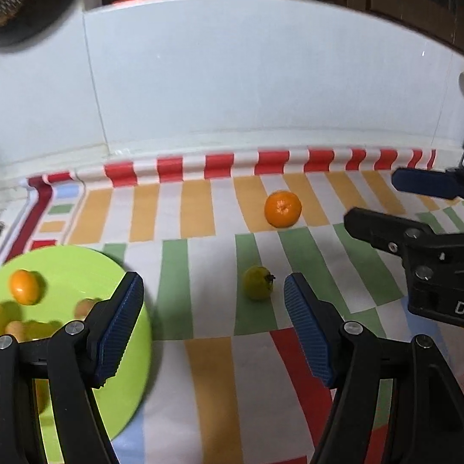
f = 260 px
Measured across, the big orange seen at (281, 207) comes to 4.1 cm.
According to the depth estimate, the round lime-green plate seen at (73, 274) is 22.9 cm from the camera.
